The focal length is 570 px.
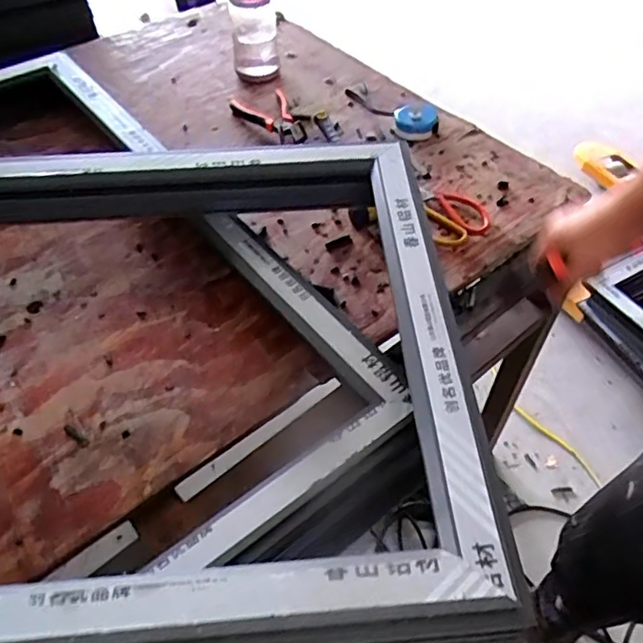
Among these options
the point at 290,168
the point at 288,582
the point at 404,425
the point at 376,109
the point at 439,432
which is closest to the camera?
the point at 288,582

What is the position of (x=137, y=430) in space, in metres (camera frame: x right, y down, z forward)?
(-0.188, 0.112, 0.584)

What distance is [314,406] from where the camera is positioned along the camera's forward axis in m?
0.615

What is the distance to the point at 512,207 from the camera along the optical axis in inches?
31.63

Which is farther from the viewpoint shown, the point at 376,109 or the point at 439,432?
the point at 376,109

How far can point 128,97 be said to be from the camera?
99.1cm

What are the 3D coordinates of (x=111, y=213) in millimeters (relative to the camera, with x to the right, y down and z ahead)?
(-244, -125, 674)

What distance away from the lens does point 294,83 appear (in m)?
1.038

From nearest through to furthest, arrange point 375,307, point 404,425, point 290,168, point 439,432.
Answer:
1. point 439,432
2. point 404,425
3. point 290,168
4. point 375,307

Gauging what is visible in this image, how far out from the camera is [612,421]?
4.666ft

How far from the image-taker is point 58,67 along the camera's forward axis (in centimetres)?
88.3

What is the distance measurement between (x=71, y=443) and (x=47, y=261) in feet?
0.903

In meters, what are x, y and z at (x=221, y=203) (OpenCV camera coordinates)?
(-0.116, -0.137, 0.671)

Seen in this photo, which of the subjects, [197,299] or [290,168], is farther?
[197,299]

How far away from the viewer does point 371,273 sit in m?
0.727

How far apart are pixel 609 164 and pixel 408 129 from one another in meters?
1.441

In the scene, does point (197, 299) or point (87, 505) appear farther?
point (197, 299)

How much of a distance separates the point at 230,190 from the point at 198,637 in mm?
461

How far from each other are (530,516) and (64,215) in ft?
3.649

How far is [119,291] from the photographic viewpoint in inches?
27.81

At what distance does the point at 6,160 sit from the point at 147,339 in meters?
0.234

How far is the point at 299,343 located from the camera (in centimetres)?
65.3

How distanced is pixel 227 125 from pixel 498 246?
1.683 ft
